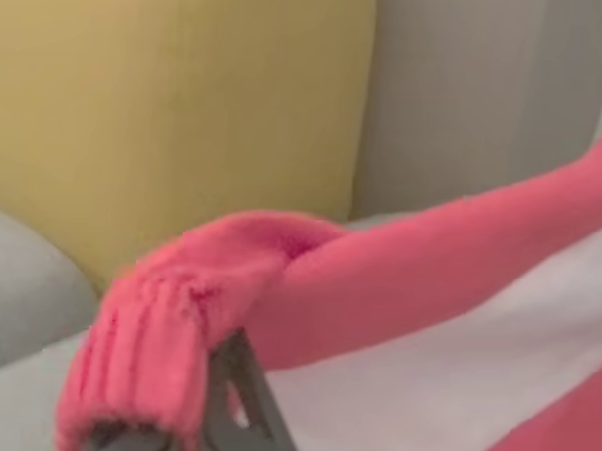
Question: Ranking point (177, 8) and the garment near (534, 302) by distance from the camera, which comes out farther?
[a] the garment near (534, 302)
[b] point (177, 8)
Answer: b

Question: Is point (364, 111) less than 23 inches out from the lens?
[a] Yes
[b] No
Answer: b

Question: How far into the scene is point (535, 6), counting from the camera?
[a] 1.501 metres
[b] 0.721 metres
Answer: b

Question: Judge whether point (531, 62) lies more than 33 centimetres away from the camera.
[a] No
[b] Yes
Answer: b

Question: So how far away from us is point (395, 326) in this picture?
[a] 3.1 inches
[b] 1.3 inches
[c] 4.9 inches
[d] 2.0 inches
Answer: c

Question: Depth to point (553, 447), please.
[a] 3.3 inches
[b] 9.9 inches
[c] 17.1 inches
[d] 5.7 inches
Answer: d

